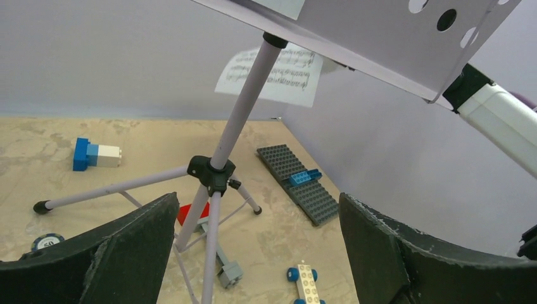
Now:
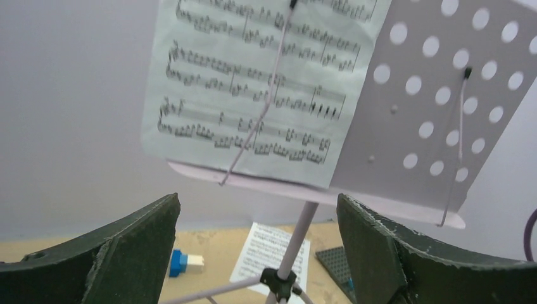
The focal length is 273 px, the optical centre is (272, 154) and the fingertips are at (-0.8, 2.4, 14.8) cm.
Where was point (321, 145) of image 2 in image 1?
out of view
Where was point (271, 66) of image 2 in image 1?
out of view
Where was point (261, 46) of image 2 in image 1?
out of view
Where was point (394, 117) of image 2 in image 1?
out of view
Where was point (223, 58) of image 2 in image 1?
out of view
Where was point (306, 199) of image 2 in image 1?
[266, 30]
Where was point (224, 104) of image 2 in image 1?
out of view
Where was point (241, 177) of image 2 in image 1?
out of view
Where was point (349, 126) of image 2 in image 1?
out of view
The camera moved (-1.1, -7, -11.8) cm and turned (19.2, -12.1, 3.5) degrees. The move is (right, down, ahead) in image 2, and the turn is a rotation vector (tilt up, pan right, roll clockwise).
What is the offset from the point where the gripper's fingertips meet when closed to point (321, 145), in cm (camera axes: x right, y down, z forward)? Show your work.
In image 1: out of view, so can't triangulate
Depth ~ 30.3 cm
Right of the camera = (x - centre x) * depth / focal length = (321 - 272) * 30.3 / 273 = 5.4 cm
Down from the camera = (y - centre y) * depth / focal length = (145 - 154) * 30.3 / 273 = -1.0 cm
Offset = (right, down, depth) - fingertips = (5.4, -1.0, 30.3) - (-0.8, 2.4, 14.8) = (6.2, -3.4, 15.5) cm
Between the fingers? no
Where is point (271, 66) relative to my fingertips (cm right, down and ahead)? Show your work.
In image 1: out of view, so can't triangulate
Depth ~ 27.1 cm
Right of the camera = (x - centre x) * depth / focal length = (271 - 272) * 27.1 / 273 = -0.1 cm
Down from the camera = (y - centre y) * depth / focal length = (66 - 154) * 27.1 / 273 = -8.7 cm
Offset = (right, down, depth) - fingertips = (-0.1, -8.7, 27.1) - (-0.8, 2.4, 14.8) = (0.7, -11.1, 12.3) cm
Between the fingers? no
